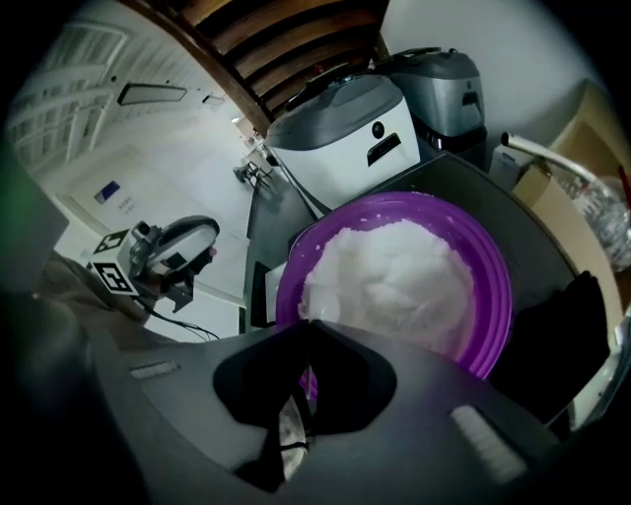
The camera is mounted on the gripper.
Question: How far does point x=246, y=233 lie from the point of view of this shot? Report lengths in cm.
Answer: 234.0 centimetres or so.

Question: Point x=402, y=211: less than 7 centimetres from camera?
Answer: No

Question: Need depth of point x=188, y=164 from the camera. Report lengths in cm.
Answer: 170.1 centimetres or so.

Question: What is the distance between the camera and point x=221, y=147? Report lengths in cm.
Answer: The depth is 266.5 centimetres.

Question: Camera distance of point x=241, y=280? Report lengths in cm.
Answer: The depth is 176.6 centimetres.

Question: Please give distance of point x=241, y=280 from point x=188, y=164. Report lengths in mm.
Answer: Roughly 1949 millimetres.

